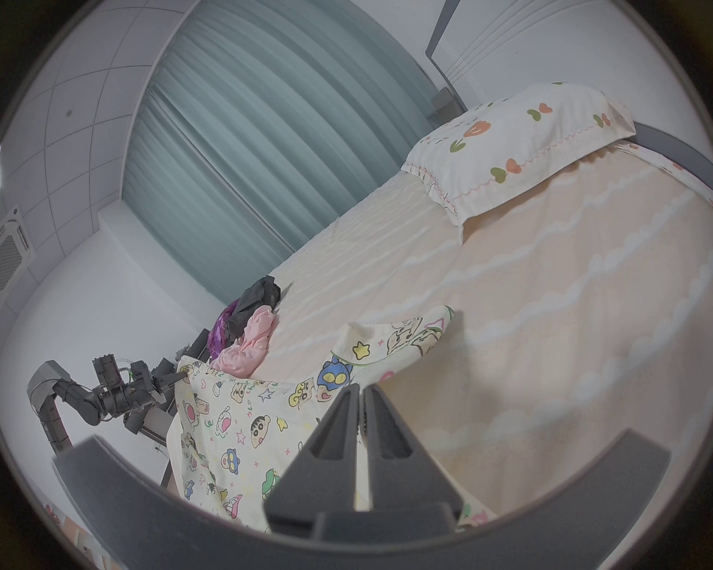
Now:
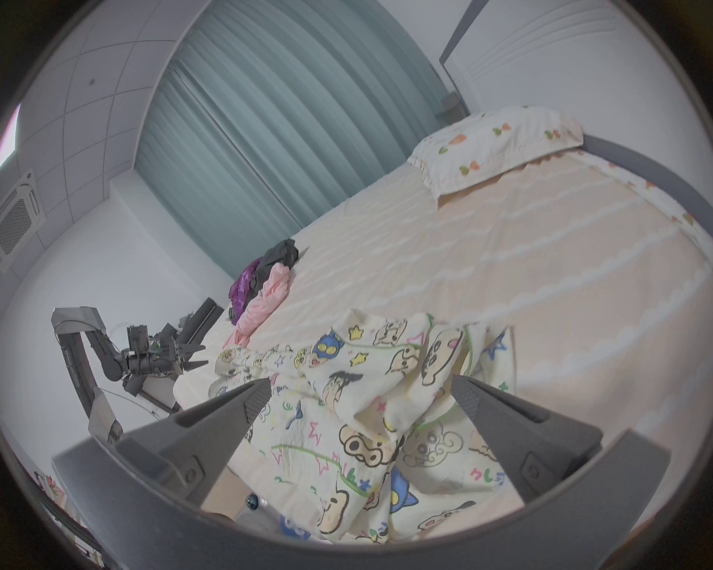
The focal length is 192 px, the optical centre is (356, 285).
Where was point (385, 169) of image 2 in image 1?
[378, 183]
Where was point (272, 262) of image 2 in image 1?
[248, 306]
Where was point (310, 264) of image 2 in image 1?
[289, 313]
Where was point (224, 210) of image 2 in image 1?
[213, 238]
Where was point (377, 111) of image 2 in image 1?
[363, 119]
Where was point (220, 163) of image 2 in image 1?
[204, 189]
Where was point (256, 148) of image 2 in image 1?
[238, 171]
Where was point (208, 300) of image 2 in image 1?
[204, 331]
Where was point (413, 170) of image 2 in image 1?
[409, 180]
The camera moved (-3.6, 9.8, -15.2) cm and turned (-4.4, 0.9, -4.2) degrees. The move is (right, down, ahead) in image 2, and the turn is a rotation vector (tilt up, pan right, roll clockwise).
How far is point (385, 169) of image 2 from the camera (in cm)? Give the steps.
In image 1: (378, 183)
Lens distortion: too large to triangulate
Estimated depth ≈ 137.5 cm
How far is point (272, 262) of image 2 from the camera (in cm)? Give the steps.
In image 1: (248, 306)
Lens distortion: too large to triangulate
Estimated depth ≈ 76.0 cm
